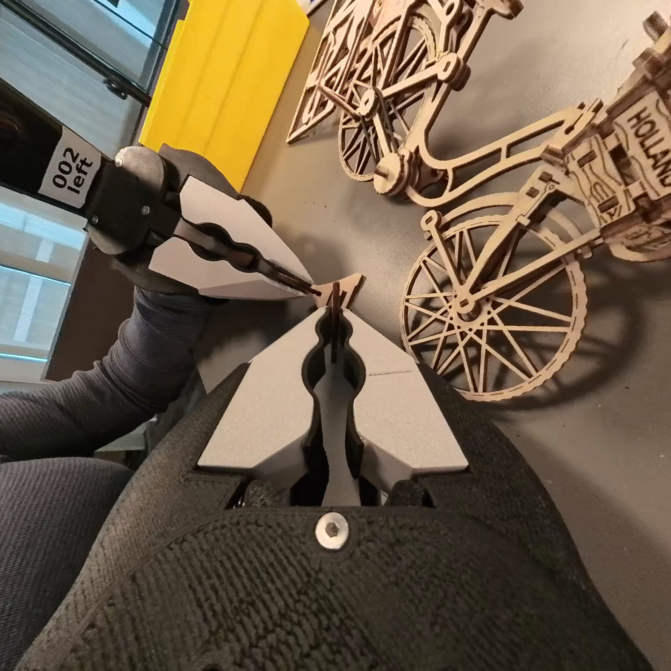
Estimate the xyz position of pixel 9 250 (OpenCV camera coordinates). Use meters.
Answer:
(-2.300, -0.601, 1.989)

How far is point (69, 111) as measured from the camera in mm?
1837

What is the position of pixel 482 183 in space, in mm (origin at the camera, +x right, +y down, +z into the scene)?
(52, -54, 101)

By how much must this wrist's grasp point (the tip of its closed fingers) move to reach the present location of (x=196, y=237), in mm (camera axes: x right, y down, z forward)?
(-95, -53, 39)

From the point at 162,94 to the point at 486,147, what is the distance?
1.047 ft

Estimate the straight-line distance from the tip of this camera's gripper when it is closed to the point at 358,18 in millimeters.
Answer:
238

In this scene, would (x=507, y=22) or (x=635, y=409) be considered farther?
(x=507, y=22)

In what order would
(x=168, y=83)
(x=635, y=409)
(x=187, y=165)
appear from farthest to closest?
(x=168, y=83) > (x=187, y=165) > (x=635, y=409)

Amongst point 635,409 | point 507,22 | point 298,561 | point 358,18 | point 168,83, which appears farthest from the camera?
point 168,83

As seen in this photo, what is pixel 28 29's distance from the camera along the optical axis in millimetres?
1629

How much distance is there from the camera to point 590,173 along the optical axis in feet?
0.210

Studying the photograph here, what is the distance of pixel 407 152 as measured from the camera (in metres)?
0.122

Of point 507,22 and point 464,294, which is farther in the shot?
point 507,22

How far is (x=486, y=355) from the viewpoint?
0.100 m

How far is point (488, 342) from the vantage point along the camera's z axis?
10.0 centimetres

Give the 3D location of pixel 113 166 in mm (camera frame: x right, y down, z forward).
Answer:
(-144, -110, 183)

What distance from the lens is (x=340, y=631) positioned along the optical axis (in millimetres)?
40

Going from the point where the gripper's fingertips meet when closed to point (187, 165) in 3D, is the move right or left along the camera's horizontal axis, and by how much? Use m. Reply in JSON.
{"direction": "left", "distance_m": 0.091}

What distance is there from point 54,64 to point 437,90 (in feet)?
9.380

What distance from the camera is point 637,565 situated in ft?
0.232

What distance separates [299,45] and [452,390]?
0.424 meters

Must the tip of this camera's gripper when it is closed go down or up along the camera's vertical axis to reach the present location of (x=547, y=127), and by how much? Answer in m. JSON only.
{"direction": "up", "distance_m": 0.049}

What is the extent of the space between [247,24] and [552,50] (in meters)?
0.311

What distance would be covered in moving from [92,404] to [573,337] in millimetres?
452

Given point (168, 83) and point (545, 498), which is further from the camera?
point (168, 83)

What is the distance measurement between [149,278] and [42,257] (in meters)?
2.863

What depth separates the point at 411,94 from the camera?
12.7 centimetres
